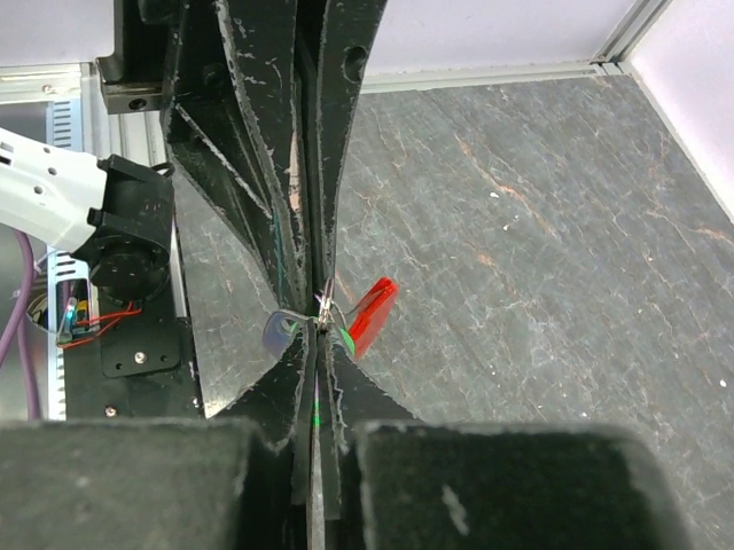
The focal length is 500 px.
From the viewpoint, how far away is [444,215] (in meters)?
0.60

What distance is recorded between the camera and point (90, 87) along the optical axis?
57.2 cm

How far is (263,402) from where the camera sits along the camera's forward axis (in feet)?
0.28

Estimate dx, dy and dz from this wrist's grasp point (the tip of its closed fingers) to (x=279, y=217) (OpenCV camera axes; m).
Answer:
(-0.011, -0.035, -0.002)

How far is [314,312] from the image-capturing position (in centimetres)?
15.9

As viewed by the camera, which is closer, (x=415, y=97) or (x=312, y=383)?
(x=312, y=383)

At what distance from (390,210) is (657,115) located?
467 millimetres

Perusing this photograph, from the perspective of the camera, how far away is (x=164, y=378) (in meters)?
0.44

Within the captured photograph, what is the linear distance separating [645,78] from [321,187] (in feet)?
2.74

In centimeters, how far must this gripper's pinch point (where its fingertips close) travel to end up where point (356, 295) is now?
37.9

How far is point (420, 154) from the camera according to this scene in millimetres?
634

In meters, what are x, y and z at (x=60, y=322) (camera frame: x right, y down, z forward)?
(-0.291, 0.045, 0.445)

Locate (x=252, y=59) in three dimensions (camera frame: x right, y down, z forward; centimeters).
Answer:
(-2.8, -5.3, 11.9)

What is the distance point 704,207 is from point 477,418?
0.46 meters

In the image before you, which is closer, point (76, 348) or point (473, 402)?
point (76, 348)

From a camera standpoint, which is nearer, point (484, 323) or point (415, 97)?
point (484, 323)

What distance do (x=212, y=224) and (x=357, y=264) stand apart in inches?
6.44

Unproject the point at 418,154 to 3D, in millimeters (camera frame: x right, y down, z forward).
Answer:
(63, -152, 633)

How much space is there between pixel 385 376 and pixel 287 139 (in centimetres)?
38.8

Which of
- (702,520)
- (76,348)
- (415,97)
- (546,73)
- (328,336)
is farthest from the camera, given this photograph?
(546,73)

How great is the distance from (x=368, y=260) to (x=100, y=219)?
28.6 centimetres

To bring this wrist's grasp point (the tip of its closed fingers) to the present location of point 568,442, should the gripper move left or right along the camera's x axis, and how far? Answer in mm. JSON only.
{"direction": "right", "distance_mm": 28}

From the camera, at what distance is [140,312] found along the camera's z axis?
45.5 cm

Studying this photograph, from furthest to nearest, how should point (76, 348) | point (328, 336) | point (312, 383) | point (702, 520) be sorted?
point (702, 520) > point (76, 348) > point (328, 336) > point (312, 383)

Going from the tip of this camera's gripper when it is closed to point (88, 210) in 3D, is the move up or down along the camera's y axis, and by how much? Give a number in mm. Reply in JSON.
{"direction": "up", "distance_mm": 63}

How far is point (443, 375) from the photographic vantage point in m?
0.51

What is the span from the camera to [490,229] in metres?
0.60
